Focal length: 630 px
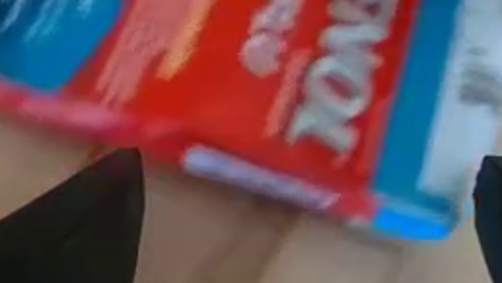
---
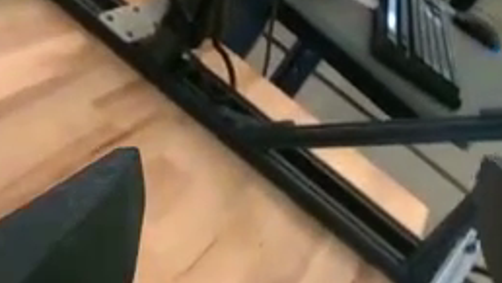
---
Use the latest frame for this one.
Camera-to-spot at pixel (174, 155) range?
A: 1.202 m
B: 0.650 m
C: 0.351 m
B
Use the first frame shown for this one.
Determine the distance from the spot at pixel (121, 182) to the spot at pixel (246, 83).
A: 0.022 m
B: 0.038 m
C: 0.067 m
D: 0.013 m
B
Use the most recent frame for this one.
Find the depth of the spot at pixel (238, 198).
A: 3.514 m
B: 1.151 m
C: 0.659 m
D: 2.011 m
C
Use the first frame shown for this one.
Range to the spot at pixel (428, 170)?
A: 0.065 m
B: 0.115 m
B
